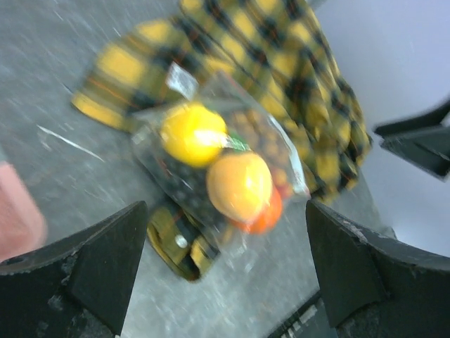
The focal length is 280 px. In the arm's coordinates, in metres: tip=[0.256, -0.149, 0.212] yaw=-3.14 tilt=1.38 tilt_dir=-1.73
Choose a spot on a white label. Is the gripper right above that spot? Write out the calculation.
White label: at (180, 81)
Spot straight below the gripper: (107, 251)
Error right in the picture ≈ 0.059 m
Error up in the picture ≈ 0.259 m
Picture right, in the arm's axes = (cos(yaw), sin(yaw)) = (cos(-3.14), sin(-3.14)) = (-1.000, -0.002)
Picture up, in the arm's axes = (-sin(yaw), cos(yaw)) = (0.002, -1.000)
Move = error right × picture right + error up × picture up = 0.059 × (-1.000, -0.002) + 0.259 × (0.002, -1.000) = (-0.058, -0.259) m
Goal = tip + move = (0.256, -0.149) + (-0.058, -0.259) = (0.198, -0.408) m
Distance to move = √((-0.058)² + (-0.259)²) = 0.265 m
Lined up (within 0.02 m)? 0.265 ≥ 0.02, so no
